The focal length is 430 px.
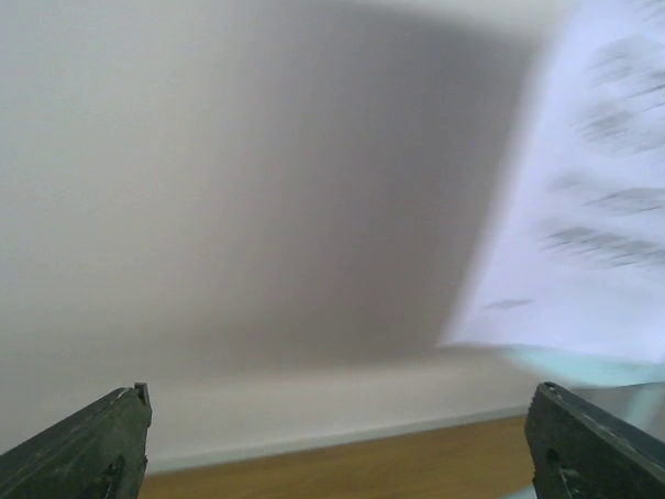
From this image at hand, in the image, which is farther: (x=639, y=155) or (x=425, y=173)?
(x=425, y=173)

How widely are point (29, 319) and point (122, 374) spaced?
5.07 inches

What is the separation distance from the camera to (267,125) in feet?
1.642

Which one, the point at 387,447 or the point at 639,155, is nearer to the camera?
the point at 639,155

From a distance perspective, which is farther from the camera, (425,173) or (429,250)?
(429,250)

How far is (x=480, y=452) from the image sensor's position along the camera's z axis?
2.404 ft

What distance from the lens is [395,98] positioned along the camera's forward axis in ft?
1.781

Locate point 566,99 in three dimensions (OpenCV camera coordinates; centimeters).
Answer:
(8.7, -5.6, 16.1)

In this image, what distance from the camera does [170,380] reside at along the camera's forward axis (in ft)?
1.900

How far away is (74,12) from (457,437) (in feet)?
2.644

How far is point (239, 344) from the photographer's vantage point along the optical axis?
59.5 cm

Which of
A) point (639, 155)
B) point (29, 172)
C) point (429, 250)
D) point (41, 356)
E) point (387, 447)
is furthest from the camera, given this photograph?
point (387, 447)

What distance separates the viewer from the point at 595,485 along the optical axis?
72 mm

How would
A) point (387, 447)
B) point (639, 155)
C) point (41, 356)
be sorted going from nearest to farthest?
point (639, 155) < point (41, 356) < point (387, 447)

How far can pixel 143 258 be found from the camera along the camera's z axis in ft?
1.659

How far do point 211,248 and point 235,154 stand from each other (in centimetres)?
11.9

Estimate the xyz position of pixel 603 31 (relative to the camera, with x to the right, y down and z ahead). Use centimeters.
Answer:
(9.8, -7.9, 15.5)

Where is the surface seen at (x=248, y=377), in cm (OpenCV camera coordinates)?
(-12.1, 18.6, 62.2)

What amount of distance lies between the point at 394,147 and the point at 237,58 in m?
0.222

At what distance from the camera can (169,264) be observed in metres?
0.519

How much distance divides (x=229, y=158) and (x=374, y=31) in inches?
8.84

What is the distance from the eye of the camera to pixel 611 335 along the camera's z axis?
0.614 feet

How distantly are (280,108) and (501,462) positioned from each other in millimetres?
665
